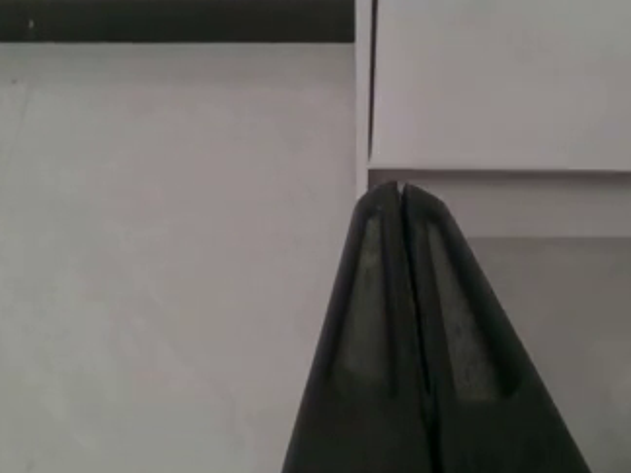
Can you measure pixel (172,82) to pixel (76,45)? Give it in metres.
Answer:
~0.14m
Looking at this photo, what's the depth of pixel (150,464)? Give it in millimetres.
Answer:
~569mm
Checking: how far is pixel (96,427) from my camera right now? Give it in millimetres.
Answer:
~586mm
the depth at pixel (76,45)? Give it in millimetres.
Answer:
~789mm
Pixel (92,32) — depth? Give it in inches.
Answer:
~30in
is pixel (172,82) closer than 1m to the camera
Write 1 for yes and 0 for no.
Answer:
1
